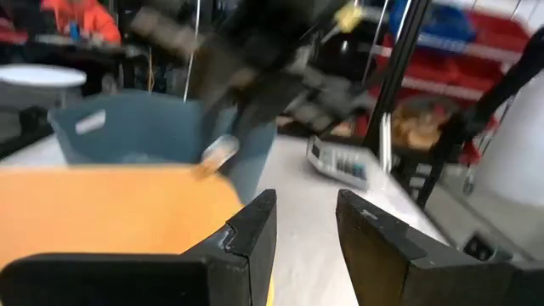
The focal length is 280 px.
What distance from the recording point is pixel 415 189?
0.846 meters

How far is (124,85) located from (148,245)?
2.324m

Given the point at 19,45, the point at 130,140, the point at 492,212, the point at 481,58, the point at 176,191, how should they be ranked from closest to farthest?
the point at 176,191 → the point at 130,140 → the point at 19,45 → the point at 481,58 → the point at 492,212

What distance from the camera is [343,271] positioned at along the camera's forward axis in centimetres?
36.4

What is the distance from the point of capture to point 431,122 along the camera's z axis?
1.398 m

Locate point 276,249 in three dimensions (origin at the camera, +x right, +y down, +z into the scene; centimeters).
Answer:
(0.3, 12.8, 37.8)

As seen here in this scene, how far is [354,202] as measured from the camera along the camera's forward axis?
3.54 inches

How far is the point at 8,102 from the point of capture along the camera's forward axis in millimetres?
2718

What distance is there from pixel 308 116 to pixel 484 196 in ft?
11.879

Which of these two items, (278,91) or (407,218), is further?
(407,218)

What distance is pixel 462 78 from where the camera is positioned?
2244mm

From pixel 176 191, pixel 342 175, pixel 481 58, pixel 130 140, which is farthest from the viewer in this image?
pixel 481 58

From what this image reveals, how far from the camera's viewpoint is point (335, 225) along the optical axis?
452mm

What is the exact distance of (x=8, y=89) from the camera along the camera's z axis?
105.56 inches

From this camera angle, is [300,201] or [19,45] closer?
[300,201]

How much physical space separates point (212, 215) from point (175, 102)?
0.281m

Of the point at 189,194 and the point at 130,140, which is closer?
the point at 189,194

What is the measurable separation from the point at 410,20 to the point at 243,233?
76.1cm

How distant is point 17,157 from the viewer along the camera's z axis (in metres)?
0.454

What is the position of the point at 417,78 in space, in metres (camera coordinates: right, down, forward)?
(1.156, -0.625, 2.205)

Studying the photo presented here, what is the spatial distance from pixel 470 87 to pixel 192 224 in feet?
8.912

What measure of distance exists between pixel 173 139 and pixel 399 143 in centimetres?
68.9

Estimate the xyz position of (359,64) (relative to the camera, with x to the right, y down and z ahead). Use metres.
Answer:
(0.779, -0.846, 2.523)
